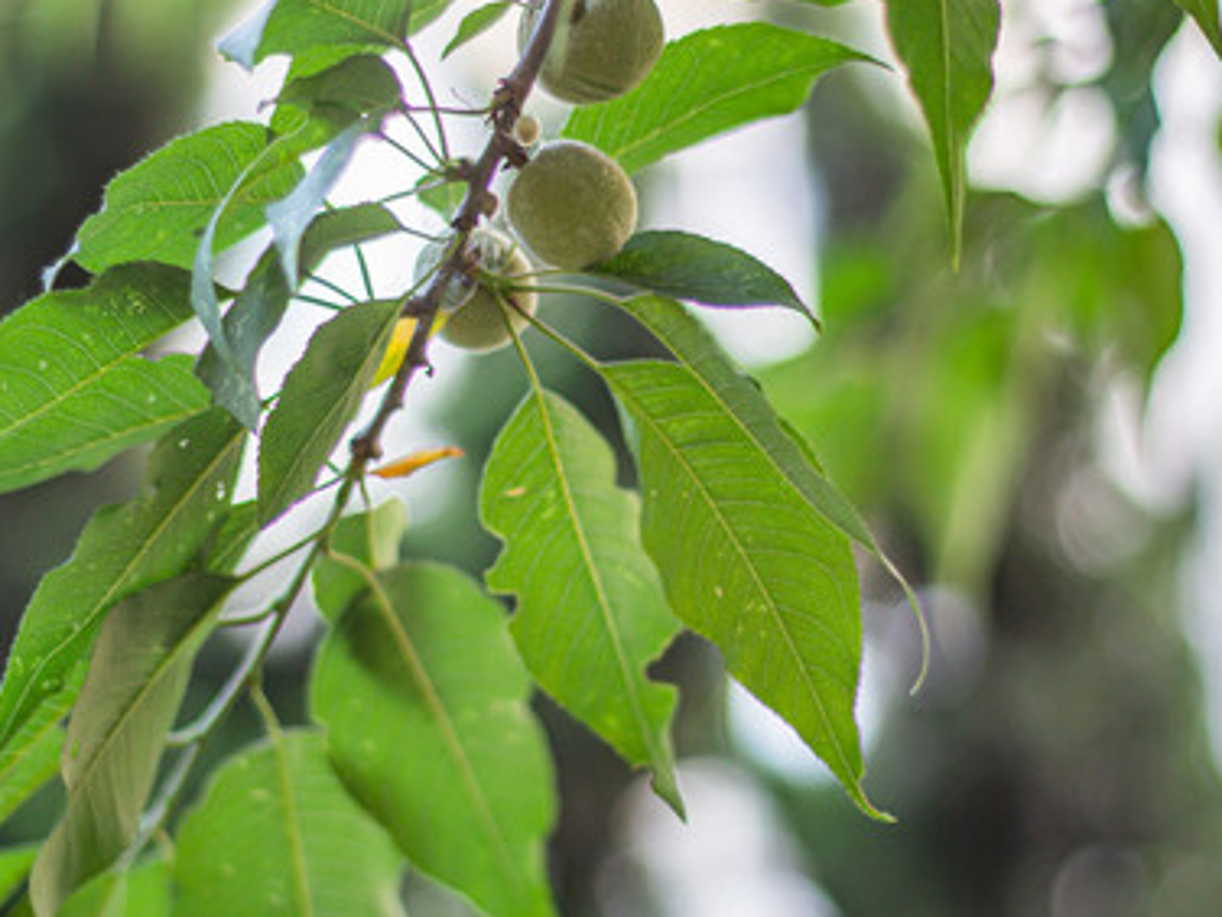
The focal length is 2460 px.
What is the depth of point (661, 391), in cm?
49.9
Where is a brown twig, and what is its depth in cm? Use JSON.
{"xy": [472, 212], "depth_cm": 47.3}
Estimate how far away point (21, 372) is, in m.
0.486
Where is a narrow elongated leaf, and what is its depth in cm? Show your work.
Pixel: (749, 560)
Endpoints: (641, 362), (875, 811)
Size in the image = √((875 - 641)² + (811 - 362)²) = 506 px
Physical size ≈ 10.1 cm
Distance from the camera = focal length · physical size / size in the image = 2460 · 10.1 / 506 = 49.1 cm
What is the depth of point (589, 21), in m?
0.470
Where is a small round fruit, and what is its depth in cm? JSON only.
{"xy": [602, 37], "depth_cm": 46.9}
